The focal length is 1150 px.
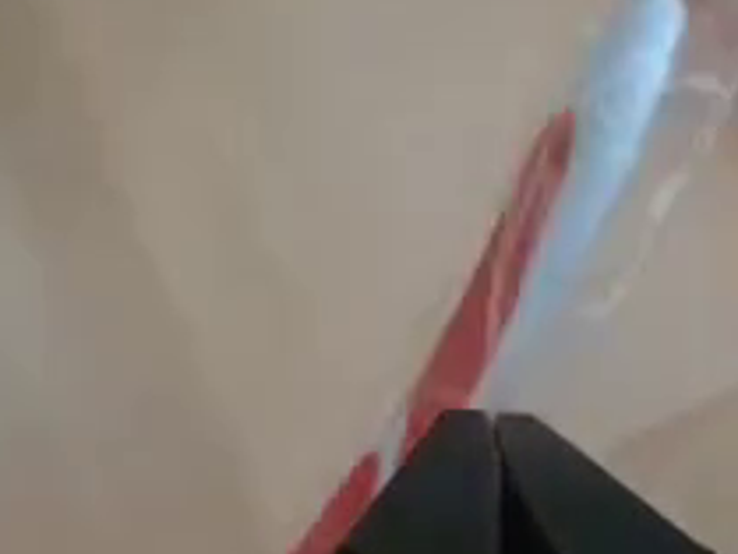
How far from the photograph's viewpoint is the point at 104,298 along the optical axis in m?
0.17

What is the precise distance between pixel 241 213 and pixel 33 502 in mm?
52

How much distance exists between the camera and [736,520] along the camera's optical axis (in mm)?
194

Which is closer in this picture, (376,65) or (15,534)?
(15,534)

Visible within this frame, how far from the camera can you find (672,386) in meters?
0.20

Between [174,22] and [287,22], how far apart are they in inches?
0.72

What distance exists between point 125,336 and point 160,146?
0.03 m

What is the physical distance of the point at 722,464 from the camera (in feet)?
0.64

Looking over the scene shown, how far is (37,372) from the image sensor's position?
16.6 cm

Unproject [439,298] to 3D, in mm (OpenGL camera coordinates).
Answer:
(12, -3, -186)

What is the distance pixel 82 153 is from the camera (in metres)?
0.17

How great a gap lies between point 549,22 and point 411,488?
5.24 inches

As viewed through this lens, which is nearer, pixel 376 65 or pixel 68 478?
pixel 68 478

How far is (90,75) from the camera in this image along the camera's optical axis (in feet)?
0.58

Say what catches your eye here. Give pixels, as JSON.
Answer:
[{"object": "red-handled toothbrush", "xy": [591, 114]}]

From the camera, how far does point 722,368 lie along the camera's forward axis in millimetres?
199

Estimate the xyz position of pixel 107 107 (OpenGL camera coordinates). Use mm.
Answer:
(-40, 26, -176)
